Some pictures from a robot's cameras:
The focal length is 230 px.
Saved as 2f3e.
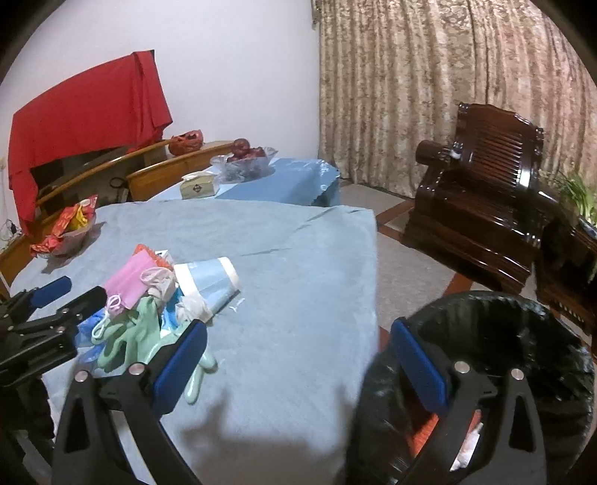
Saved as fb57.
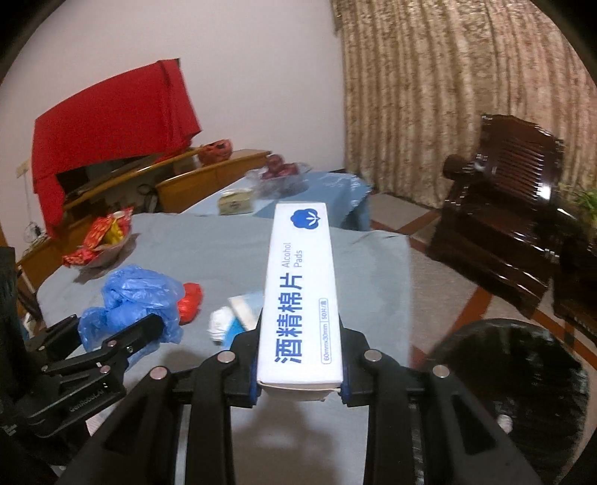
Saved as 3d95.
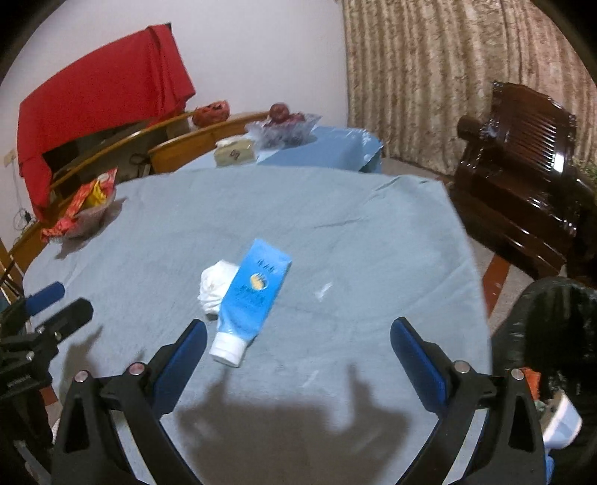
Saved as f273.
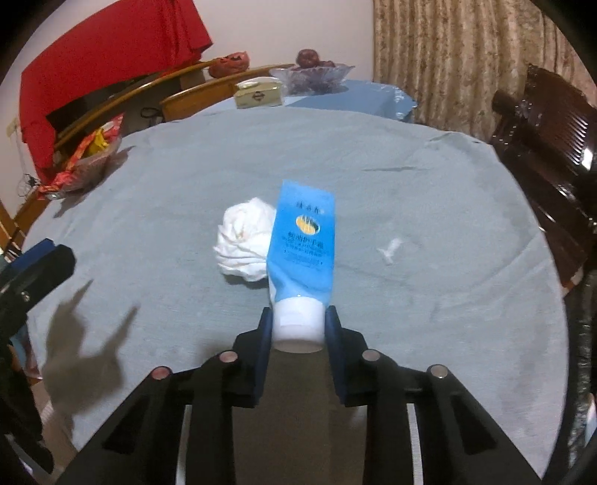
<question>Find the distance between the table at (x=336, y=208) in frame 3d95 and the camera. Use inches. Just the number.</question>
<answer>13.8</answer>
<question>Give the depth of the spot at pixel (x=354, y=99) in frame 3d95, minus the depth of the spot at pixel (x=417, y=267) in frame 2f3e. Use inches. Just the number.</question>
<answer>35.7</answer>
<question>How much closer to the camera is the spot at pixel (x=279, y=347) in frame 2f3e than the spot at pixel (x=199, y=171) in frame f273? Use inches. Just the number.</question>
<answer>1.8</answer>
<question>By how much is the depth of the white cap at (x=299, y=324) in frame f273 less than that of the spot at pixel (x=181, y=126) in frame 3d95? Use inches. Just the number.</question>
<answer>42.5</answer>
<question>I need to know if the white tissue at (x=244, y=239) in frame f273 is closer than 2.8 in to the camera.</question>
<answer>no</answer>
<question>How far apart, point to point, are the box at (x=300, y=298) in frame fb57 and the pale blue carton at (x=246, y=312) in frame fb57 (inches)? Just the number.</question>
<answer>9.3</answer>
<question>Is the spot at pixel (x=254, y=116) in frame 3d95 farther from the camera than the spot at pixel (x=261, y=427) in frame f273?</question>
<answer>yes</answer>
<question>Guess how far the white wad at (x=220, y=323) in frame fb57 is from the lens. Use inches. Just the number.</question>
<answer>12.2</answer>
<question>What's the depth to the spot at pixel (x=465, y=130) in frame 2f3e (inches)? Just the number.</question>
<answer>44.1</answer>
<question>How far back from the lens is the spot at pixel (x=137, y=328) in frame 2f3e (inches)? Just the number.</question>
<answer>8.1</answer>
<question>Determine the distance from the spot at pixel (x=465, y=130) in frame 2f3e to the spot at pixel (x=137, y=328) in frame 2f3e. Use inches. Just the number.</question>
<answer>74.6</answer>
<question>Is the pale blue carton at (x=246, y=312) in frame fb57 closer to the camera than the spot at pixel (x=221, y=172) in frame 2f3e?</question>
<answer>yes</answer>
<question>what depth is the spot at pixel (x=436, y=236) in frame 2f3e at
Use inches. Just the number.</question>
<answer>42.9</answer>
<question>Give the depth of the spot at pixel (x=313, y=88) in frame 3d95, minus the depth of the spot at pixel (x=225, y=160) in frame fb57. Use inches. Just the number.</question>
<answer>15.8</answer>
